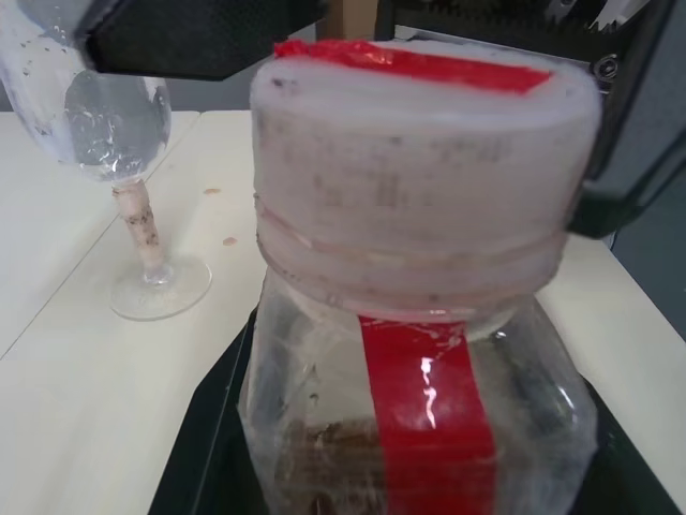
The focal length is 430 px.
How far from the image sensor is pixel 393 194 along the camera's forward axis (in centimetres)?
6.0

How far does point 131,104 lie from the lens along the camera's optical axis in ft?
0.66

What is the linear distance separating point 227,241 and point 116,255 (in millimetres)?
85

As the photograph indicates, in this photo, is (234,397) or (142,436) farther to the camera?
(142,436)

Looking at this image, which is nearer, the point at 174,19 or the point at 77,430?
the point at 174,19

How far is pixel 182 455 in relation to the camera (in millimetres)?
59

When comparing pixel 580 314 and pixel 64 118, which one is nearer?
pixel 64 118

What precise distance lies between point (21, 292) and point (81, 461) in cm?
15.9

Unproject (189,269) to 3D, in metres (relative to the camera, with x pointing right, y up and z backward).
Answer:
(-0.113, -0.008, -0.306)

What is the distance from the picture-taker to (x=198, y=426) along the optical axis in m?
0.06

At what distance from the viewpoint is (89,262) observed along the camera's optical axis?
0.32 m

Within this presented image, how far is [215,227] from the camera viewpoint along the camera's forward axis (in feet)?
1.14

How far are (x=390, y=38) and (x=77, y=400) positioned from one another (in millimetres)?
236

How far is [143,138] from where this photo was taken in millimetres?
212

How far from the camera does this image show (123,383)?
23.2cm

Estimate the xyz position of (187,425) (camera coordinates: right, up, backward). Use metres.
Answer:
(-0.024, -0.025, -0.063)

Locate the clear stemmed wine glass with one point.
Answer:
(130, 171)

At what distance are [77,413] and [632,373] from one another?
299 mm
